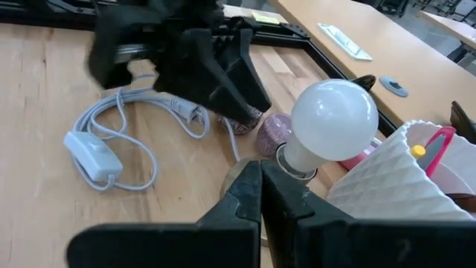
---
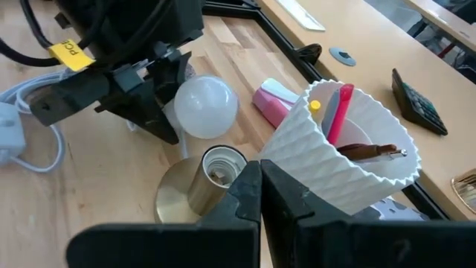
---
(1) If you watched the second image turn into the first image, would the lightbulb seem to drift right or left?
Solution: Right
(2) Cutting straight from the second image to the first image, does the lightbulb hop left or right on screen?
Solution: Right
